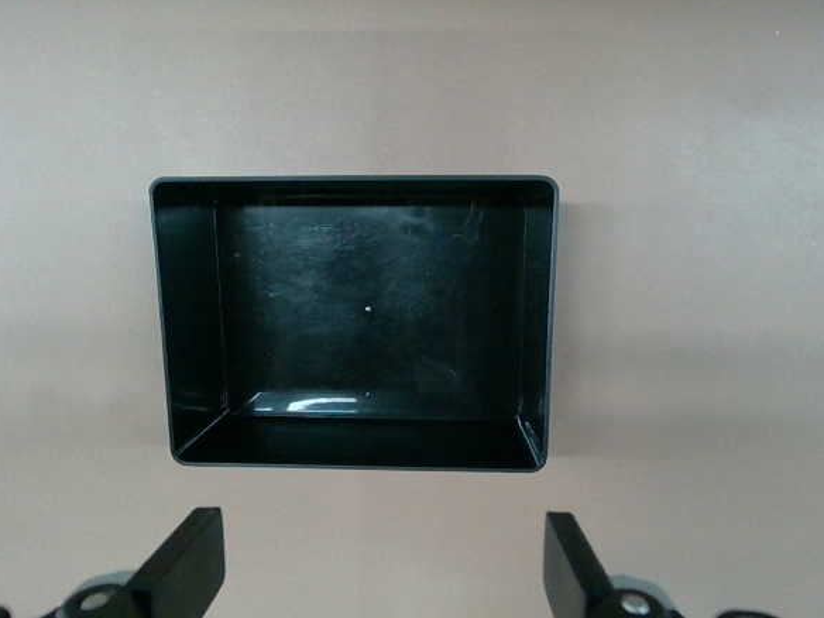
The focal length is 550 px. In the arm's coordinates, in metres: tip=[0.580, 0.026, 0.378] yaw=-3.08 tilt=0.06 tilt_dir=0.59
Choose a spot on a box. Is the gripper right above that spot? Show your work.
Box: at (357, 320)
Spot straight below the gripper: (431, 330)
Offset right in the image ≈ -0.074 m
Offset up in the image ≈ 0.010 m
Image right, in the arm's axes = (cos(yaw), sin(yaw)) = (cos(-3.08), sin(-3.08)) = (-0.998, -0.062)
Image up, in the arm's axes = (-sin(yaw), cos(yaw)) = (0.062, -0.998)
Move = offset right · image right + offset up · image up = -0.074 · (-0.998, -0.062) + 0.010 · (0.062, -0.998) = (0.074, -0.005) m
Target = tip + move = (0.580, 0.026) + (0.074, -0.005) = (0.654, 0.021) m
Distance to move = √(0.074² + (-0.005)²) = 0.074 m
Lined up (within 0.02 m)? 0.074 ≥ 0.02, so no
